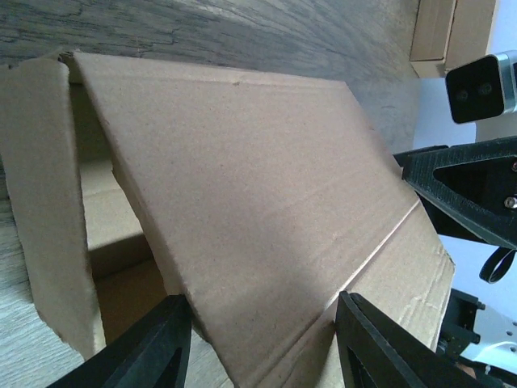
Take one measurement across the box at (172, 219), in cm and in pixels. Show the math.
Actual span: about 21.7 cm
Edges: (11, 202), (443, 250)
Span in the image = sqrt((443 - 11)^2 + (250 - 202)^2) = 435 px
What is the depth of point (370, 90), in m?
0.401
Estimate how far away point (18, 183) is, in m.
0.103
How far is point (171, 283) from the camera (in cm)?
7.6
